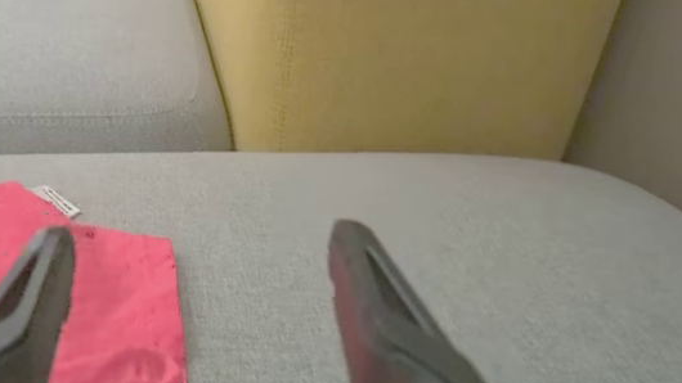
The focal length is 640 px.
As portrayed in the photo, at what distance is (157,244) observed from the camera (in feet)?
1.038

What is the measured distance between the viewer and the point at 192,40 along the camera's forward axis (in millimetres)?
758

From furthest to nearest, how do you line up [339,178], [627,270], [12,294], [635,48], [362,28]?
[635,48]
[362,28]
[339,178]
[627,270]
[12,294]

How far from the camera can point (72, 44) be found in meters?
0.628

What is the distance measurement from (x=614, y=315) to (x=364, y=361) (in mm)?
295

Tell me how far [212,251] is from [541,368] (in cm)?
16.2

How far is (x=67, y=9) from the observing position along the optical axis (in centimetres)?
70.8

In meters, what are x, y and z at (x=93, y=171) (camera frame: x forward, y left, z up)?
(0.399, 0.163, 0.013)

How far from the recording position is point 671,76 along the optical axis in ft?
1.887

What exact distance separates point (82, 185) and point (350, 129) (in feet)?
0.865

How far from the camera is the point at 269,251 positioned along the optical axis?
342mm

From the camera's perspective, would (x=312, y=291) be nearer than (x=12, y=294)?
No

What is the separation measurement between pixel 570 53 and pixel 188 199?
37.7cm

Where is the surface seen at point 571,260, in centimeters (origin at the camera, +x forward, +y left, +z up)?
(39.3, -12.6, -3.9)

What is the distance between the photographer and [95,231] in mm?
317

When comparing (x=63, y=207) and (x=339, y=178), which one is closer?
(x=63, y=207)

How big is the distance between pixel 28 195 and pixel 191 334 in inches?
4.86

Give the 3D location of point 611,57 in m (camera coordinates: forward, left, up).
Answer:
(0.625, -0.233, 0.119)

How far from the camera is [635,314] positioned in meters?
0.359

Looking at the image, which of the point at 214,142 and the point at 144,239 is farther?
the point at 214,142

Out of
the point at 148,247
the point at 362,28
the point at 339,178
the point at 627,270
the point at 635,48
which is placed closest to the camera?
the point at 148,247

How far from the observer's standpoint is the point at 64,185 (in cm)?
37.6

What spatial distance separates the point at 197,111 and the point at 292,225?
0.297 metres
